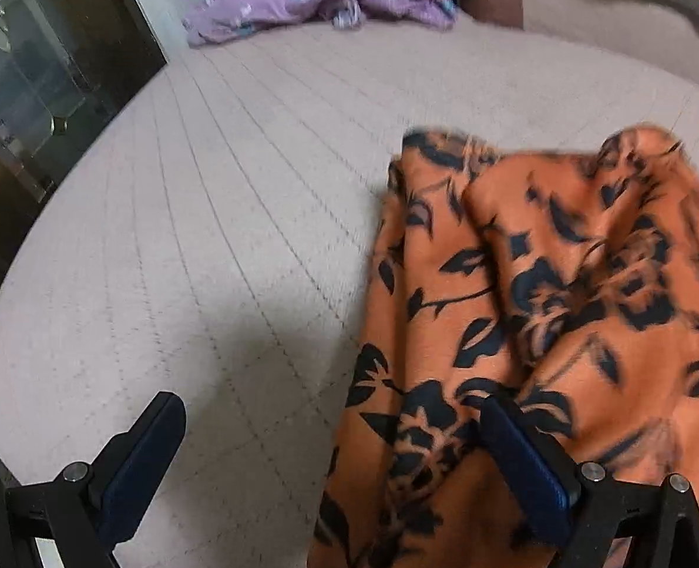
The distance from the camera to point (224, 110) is 345 mm.
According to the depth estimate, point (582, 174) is 162 mm from the camera.
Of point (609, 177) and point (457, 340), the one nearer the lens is point (457, 340).
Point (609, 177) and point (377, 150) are 166 mm apart.
